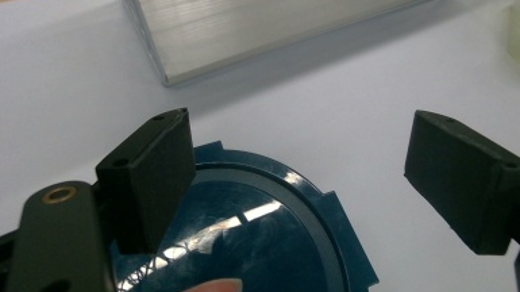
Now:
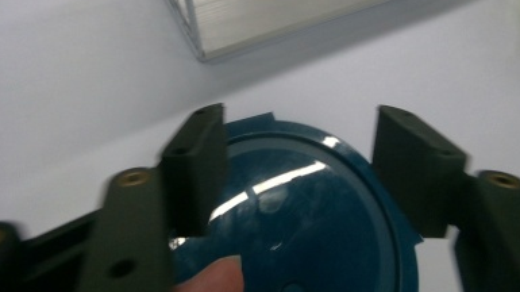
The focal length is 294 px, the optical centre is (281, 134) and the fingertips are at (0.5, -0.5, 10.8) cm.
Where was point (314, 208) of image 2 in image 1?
[257, 247]
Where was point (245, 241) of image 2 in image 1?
[176, 287]
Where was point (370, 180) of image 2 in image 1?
[322, 213]
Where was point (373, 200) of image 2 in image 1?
[324, 236]
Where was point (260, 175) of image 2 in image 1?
[200, 210]
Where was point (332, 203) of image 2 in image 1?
[278, 240]
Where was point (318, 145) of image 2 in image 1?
[267, 176]
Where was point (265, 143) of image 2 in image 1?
[210, 175]
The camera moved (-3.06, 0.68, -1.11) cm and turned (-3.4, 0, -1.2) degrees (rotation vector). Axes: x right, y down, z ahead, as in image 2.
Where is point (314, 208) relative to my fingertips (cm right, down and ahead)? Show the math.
In image 1: (257, 247)
Lens distortion: small
With the camera's turn undone = (257, 247) rotated by (3.4, 0, 1.2) degrees = (255, 227)
Shift in x = 255 - 314 = -59 px
Pixels from centre = 255 - 281 = -26 px
Depth = (focal length * move right - pixels from centre * move ahead) / shift = (294 * (-3.06) - (-26) * (-1.11)) / (-59) = (-899.64 - 28.86) / (-59) = -928.5 / (-59) = 15.7 cm
Right of the camera = (x - centre x) * depth / focal length = (314 - 281) * 15.7 / 294 = 1.8 cm
Down from the camera = (y - centre y) * depth / focal length = (208 - 134) * 15.7 / 294 = 4.0 cm
Offset = (right, down, depth) - fingertips = (1.8, 4.0, 15.7) - (0.5, -0.5, 10.8) = (1.3, 4.5, 4.9) cm
Between the fingers? no
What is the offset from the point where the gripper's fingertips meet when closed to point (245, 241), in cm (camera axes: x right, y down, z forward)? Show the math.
In image 1: (176, 287)
Lens distortion: small
With the camera's turn undone = (176, 287) rotated by (3.4, 0, 1.2) degrees = (176, 263)
Shift in x = 176 - 245 = -69 px
Pixels from centre = 176 - 281 = -105 px
Depth = (focal length * move right - pixels from centre * move ahead) / shift = (294 * (-3.06) - (-105) * (-1.11)) / (-69) = (-899.64 - 116.55) / (-69) = -1016.19 / (-69) = 14.7 cm
Right of the camera = (x - centre x) * depth / focal length = (245 - 281) * 14.7 / 294 = -1.8 cm
Down from the camera = (y - centre y) * depth / focal length = (241 - 134) * 14.7 / 294 = 5.3 cm
Offset = (right, down, depth) - fingertips = (-1.8, 5.3, 14.7) - (0.5, -0.5, 10.8) = (-2.3, 5.8, 3.9) cm
Between the fingers? no
